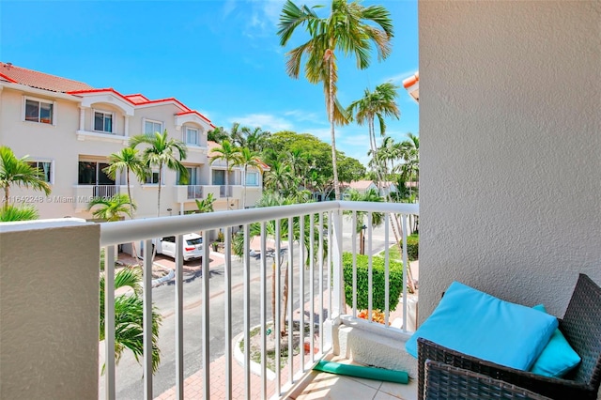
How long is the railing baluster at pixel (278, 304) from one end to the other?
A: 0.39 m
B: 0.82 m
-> B
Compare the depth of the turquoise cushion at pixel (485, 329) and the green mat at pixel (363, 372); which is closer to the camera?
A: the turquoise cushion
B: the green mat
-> A
